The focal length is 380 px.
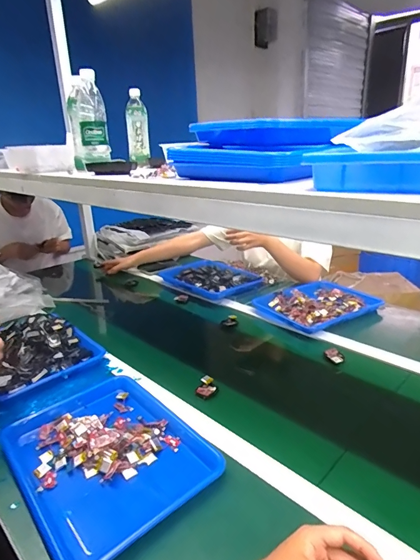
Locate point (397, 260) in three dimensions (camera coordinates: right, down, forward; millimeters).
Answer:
(1253, -127, 2521)

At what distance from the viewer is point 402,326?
0.977 meters

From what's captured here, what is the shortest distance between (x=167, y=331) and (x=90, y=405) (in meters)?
1.349

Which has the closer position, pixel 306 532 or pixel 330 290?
pixel 306 532

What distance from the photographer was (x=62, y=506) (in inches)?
20.67

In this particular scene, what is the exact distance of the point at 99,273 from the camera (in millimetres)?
1511

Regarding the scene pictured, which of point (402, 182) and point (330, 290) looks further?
point (330, 290)

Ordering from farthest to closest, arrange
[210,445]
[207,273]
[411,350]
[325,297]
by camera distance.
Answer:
[207,273], [325,297], [411,350], [210,445]

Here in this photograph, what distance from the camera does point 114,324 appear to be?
1.868 meters

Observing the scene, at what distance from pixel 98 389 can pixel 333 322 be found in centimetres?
60.0

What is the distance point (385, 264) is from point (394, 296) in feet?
1.541

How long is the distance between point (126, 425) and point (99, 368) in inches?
8.55

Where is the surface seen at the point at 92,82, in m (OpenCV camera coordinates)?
(-0.259, -0.435, 0.830)

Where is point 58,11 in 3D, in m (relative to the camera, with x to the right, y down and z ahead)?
(-0.519, -0.920, 1.295)

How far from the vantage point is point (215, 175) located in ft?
1.930

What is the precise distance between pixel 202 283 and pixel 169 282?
0.145m

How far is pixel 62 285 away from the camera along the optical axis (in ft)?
5.797

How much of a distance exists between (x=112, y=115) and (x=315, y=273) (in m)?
0.782

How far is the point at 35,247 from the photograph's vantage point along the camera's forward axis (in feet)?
5.389

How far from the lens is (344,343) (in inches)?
34.23

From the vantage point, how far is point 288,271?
126.0 cm

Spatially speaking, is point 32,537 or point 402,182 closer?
point 402,182

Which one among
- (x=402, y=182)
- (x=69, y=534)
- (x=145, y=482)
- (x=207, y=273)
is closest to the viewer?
(x=402, y=182)
